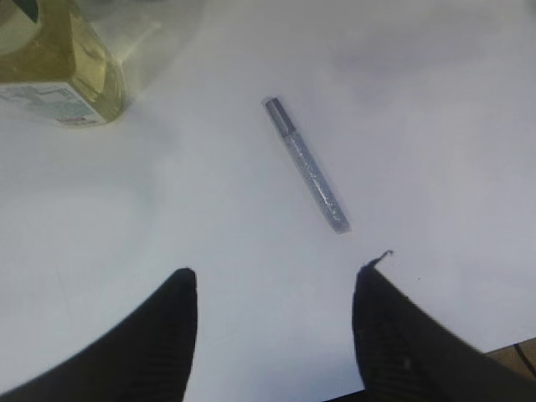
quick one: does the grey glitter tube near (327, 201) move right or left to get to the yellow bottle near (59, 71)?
Left
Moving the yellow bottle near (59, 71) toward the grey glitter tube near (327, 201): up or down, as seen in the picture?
Down
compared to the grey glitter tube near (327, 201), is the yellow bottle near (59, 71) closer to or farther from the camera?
Closer
